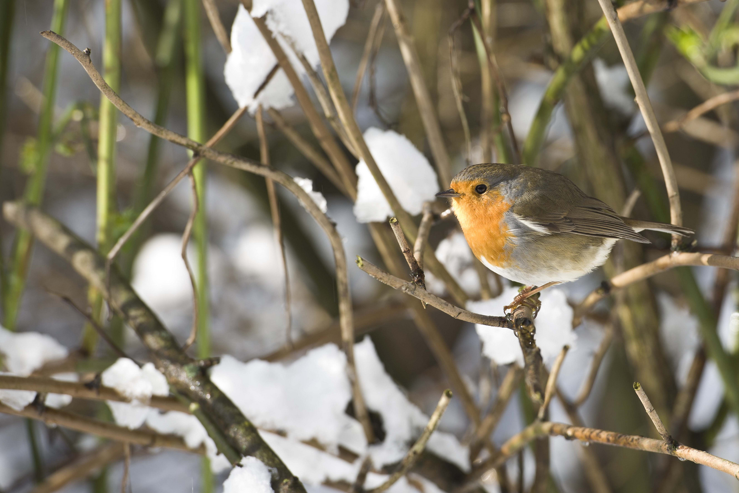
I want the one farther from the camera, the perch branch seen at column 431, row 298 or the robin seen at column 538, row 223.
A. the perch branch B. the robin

B

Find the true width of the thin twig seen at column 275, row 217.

0.4cm

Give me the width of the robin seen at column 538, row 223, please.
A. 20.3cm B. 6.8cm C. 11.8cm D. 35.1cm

B

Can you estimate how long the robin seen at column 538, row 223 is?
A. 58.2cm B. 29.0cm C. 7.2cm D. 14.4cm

D

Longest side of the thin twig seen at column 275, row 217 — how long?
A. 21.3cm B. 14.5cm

B

